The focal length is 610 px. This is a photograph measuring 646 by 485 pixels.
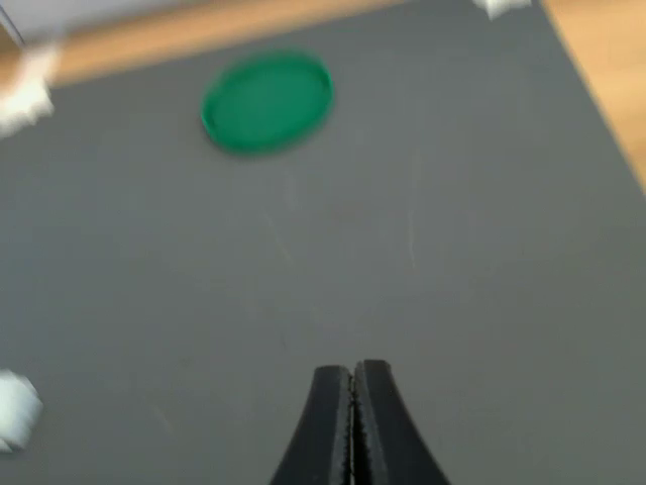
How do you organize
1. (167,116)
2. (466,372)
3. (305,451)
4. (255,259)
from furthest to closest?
(167,116), (255,259), (466,372), (305,451)

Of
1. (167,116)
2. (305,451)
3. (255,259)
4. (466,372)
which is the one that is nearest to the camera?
(305,451)

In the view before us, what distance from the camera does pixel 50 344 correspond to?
1.066ft

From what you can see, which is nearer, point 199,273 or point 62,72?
point 199,273

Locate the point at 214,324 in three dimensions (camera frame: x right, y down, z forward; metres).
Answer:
(-0.055, 0.042, 0.310)

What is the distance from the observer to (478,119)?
35.8 cm

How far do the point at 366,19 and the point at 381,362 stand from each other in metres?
0.278

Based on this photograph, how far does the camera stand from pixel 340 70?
0.416 m

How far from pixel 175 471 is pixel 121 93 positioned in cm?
29.4

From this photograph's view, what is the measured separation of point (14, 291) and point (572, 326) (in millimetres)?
298

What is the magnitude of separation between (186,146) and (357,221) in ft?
0.456

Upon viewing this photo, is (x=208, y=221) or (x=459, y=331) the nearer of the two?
(x=459, y=331)

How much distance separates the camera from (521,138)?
34.2 cm

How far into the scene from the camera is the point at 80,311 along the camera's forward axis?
0.334m

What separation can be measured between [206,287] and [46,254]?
111mm

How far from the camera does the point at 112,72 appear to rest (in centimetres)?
47.8

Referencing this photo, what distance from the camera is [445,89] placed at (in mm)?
381

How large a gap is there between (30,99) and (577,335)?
0.424m

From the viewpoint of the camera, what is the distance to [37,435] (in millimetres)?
293

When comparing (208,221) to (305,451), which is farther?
(208,221)

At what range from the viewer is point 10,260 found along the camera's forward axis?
0.371m

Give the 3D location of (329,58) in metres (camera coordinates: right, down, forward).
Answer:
(0.004, -0.128, 0.427)

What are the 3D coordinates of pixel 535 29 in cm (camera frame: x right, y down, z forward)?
(13.6, -13.6, 39.8)
